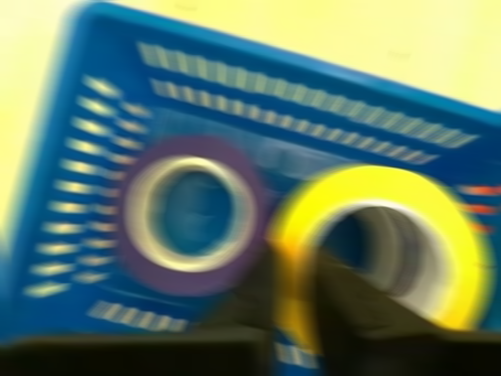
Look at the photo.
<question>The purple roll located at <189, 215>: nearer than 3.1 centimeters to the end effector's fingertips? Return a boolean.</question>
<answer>false</answer>
